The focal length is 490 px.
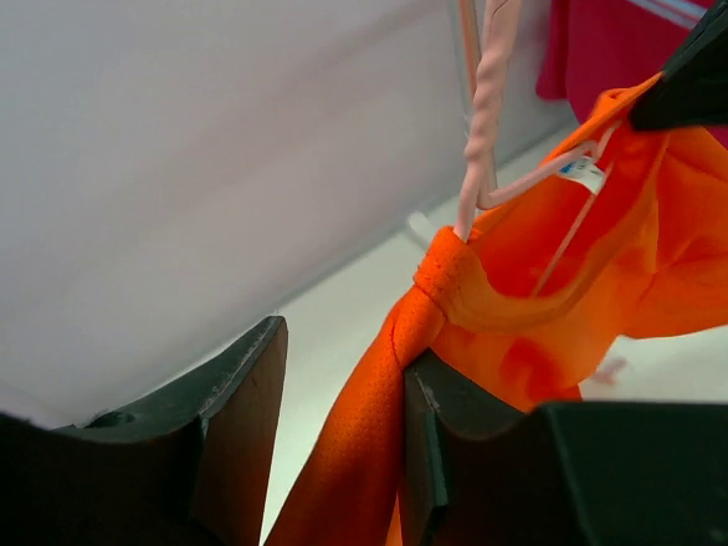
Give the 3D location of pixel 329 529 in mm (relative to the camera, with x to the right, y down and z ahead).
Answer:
(-8, 58, 109)

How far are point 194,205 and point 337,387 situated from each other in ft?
0.977

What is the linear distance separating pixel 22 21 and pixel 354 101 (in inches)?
14.21

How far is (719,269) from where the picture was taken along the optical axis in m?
0.273

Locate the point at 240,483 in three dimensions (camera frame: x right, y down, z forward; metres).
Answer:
(-0.024, 0.041, 0.093)

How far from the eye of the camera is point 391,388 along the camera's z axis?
11.5 centimetres

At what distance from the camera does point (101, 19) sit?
45.8 centimetres

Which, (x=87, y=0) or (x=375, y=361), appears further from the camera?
(x=87, y=0)

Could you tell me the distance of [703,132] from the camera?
0.244m

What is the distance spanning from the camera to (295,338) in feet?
2.313

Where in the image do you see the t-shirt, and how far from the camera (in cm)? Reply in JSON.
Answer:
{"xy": [370, 392], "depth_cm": 11.3}

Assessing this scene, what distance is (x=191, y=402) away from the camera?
0.083 metres

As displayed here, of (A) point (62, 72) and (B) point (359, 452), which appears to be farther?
(A) point (62, 72)

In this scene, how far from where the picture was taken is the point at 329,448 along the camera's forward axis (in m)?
0.110

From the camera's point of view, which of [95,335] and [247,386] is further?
[95,335]

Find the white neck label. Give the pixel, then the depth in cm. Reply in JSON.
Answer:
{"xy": [582, 172], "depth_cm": 20.2}

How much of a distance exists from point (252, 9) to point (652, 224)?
0.456 meters

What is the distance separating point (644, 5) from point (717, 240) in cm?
33.7

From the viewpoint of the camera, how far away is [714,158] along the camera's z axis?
24.8 centimetres
